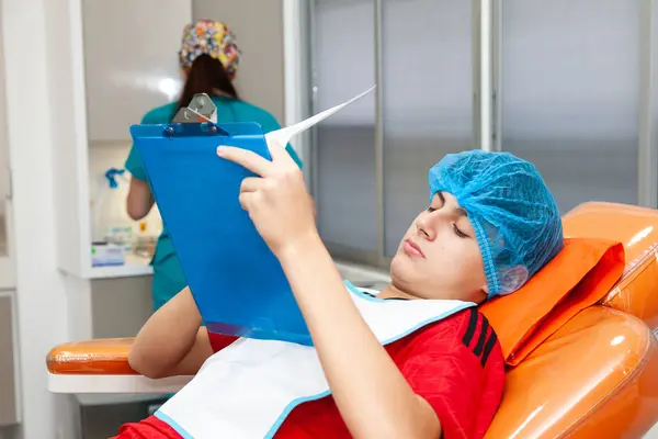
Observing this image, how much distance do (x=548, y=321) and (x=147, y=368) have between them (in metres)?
0.76

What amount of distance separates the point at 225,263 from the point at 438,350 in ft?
1.09

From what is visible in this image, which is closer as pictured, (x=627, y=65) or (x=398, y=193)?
(x=627, y=65)

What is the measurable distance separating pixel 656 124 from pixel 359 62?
4.79ft

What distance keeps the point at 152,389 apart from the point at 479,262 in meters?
0.74

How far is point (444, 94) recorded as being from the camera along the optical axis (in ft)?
9.14

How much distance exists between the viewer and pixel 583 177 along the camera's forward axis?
90.1 inches

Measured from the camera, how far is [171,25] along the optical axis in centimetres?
326

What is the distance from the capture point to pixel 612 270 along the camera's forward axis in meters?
1.44

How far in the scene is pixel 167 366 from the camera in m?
1.53

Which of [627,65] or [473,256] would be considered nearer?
[473,256]

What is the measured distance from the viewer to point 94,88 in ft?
10.2

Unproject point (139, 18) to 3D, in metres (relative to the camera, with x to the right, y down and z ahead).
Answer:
(-0.75, -0.80, 3.20)

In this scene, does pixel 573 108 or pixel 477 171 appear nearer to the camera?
pixel 477 171

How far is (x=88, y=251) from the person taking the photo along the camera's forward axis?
3.06 meters

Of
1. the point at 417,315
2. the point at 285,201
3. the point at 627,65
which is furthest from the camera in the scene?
the point at 627,65

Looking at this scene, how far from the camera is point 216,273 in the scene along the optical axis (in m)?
1.15

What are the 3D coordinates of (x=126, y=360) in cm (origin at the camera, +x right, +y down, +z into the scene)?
(-42, 29, 166)

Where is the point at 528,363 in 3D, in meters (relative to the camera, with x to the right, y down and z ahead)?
(0.33, 0.24, 1.33)

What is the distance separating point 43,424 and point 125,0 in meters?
1.77

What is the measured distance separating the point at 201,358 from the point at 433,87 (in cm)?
159

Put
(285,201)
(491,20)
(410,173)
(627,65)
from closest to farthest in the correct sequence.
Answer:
(285,201) < (627,65) < (491,20) < (410,173)

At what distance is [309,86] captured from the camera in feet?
11.9
